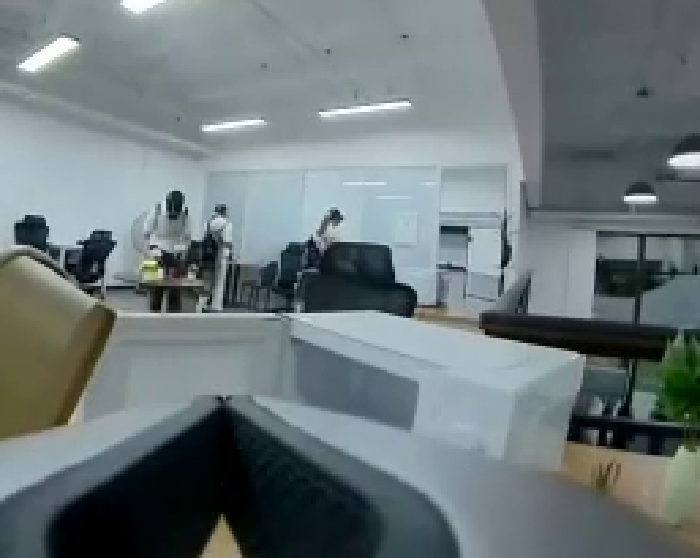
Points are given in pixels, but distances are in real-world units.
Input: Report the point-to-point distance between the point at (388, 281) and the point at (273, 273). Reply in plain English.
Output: Around 412 cm, point to point.
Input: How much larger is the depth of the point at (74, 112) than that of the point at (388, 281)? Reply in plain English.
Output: My estimate is 262 cm.
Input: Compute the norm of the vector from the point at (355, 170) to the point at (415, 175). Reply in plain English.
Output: The distance is about 84 cm.
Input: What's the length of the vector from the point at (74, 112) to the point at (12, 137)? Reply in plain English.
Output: Around 100 cm, point to point.
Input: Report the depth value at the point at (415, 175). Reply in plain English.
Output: That's 565 cm.
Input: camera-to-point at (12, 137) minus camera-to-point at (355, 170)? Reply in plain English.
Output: Depth difference is -196 cm.
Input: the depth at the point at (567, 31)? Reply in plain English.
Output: About 331 cm.
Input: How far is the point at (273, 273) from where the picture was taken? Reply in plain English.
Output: Somewhere near 583 cm.
